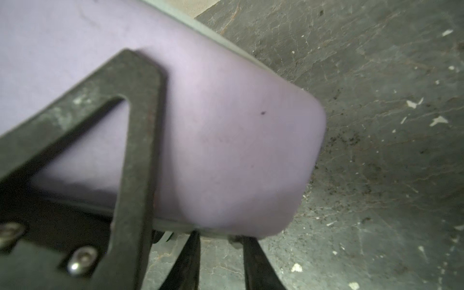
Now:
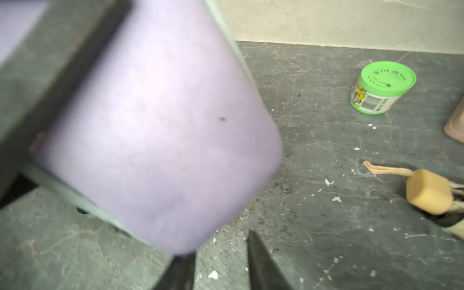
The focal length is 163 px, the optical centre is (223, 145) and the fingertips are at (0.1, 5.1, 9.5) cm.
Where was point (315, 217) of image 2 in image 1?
[411, 159]
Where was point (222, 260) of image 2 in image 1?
[301, 250]
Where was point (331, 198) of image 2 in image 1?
[429, 123]
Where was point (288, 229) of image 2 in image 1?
[373, 189]
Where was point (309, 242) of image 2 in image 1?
[414, 196]
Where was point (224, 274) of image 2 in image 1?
[309, 265]
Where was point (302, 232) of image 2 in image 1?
[397, 185]
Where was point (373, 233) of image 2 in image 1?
out of view
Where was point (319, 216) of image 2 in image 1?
[416, 155]
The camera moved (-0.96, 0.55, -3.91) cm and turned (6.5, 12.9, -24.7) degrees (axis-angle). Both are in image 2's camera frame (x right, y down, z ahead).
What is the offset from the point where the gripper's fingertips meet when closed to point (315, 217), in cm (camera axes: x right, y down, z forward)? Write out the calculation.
In image 1: (411, 159)
Lens distortion: small, but non-square pixels can throw off triangulation
Estimated depth ≈ 22.6 cm
Right of the camera ≈ 12.9 cm
Down from the camera ≈ 9.4 cm
Offset = (right, down, depth) − fingertips = (12.9, 9.4, 22.6) − (0.1, 5.1, 9.5) = (12.8, 4.3, 13.1) cm
Would the fingertips close on that exact spot? no
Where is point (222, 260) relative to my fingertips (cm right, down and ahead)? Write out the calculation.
In image 1: (301, 250)
Lens distortion: small
Without the rotation = (301, 250) rotated by (-6.5, -12.9, 24.7) degrees = (210, 289)
Parallax in y = 289 − 260 = 29 px
Pixels from centre = 289 − 145 = 144 px
Depth = (focal length × move down − pixels from centre × move ahead) ÷ parallax = (163 × 0.55 − 144 × (-3.91)) ÷ 29 = (89.65 − (-563.04)) ÷ 29 = 652.69 ÷ 29 = 22.5 cm
Right of the camera ≈ -0.1 cm
Down from the camera ≈ 14.9 cm
Offset = (right, down, depth) − fingertips = (-0.1, 14.9, 22.5) − (0.1, 5.1, 9.5) = (-0.2, 9.8, 13.0) cm
Would the fingertips close on that exact spot? no
